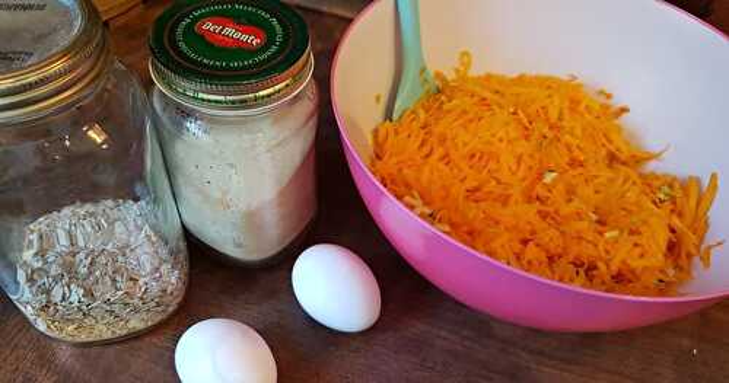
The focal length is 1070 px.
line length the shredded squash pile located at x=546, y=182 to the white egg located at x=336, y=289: 5.9 inches
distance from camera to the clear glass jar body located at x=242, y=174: 23.1 inches
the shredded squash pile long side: 8.1 inches
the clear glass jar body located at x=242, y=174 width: 3.7 inches
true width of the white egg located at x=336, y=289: 1.6 inches
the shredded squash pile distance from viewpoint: 25.3 inches
